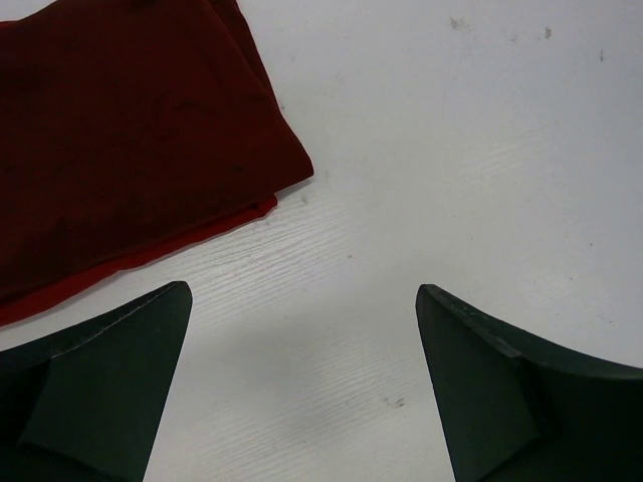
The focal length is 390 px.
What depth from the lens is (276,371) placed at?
1.052 feet

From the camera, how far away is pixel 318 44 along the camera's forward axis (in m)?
0.36

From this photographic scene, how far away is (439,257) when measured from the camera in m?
0.35

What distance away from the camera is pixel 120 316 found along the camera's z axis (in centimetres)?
10.5

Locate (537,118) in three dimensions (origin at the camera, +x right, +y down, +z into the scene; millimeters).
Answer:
(210, -123, 372)

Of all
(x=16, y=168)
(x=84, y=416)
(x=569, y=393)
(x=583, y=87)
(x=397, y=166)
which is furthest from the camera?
(x=583, y=87)

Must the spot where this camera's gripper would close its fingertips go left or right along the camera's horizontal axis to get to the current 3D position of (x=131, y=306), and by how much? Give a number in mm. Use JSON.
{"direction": "left", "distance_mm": 49}

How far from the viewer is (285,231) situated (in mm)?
334

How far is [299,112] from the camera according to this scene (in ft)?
1.14

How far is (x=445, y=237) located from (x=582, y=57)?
0.775 feet

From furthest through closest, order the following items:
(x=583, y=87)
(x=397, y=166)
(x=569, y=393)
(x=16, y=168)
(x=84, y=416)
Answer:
1. (x=583, y=87)
2. (x=397, y=166)
3. (x=16, y=168)
4. (x=84, y=416)
5. (x=569, y=393)

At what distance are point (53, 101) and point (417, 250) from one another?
31.0 cm

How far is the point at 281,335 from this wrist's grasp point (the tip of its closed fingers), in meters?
0.18

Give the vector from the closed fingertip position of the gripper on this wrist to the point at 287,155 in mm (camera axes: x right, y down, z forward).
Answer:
(-18, -89, 157)

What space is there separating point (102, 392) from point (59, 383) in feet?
0.06

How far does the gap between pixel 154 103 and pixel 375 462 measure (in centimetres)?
33.2

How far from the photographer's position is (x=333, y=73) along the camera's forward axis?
0.35 meters

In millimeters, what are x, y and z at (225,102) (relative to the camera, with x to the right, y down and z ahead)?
(-70, -110, 297)

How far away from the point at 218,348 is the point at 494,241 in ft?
0.85

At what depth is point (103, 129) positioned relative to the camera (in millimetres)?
287

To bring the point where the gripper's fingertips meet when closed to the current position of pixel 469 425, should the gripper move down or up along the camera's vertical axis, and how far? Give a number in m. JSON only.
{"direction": "down", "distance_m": 0.029}

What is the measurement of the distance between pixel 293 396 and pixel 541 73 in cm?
38.0

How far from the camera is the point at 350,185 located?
0.34 m

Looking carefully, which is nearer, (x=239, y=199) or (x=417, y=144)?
(x=239, y=199)

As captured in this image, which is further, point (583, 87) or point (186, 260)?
point (583, 87)

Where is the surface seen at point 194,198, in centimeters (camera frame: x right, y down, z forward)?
(-8.9, -3.5, 28.3)

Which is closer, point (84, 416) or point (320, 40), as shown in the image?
point (84, 416)
